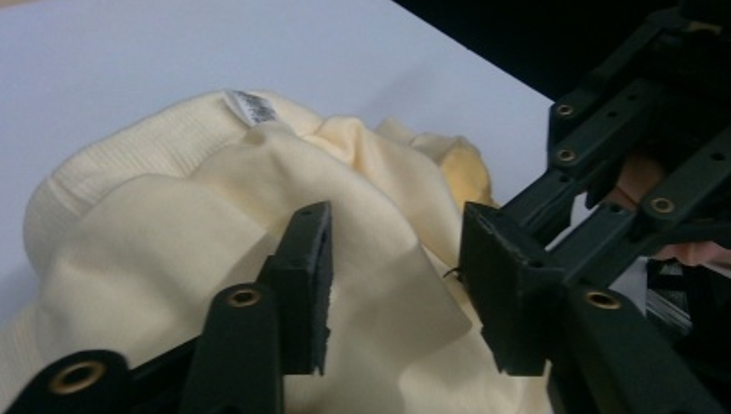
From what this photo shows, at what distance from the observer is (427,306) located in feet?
0.322

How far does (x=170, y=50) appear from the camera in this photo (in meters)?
0.295

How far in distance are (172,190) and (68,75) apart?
22.7 cm

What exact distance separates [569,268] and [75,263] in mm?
130

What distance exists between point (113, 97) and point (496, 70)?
1.260ft

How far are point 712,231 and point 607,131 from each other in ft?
0.141

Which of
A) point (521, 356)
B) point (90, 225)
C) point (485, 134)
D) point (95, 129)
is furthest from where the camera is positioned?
point (485, 134)

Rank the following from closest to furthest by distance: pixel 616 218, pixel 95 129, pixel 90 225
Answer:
1. pixel 90 225
2. pixel 616 218
3. pixel 95 129

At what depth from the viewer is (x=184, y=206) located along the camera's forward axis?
0.314 feet

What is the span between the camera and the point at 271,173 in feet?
0.360

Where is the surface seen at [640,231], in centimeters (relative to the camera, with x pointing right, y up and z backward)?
(8.3, -0.7, -11.6)

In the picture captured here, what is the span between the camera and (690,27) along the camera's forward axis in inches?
5.48

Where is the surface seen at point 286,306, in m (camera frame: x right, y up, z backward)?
(-0.015, -0.018, -0.072)

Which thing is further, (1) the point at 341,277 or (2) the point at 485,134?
(2) the point at 485,134

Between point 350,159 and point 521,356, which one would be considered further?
point 350,159

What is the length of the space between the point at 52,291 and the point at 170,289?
0.029 m

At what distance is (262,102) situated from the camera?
5.95 inches

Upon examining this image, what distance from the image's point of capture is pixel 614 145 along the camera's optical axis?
136mm

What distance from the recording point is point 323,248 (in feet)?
0.279

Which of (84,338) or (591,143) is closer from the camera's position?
(84,338)

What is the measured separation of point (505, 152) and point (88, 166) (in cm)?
32.6

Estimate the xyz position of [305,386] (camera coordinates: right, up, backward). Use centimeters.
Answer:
(-1.5, -4.4, -9.3)

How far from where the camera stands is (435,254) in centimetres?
11.9
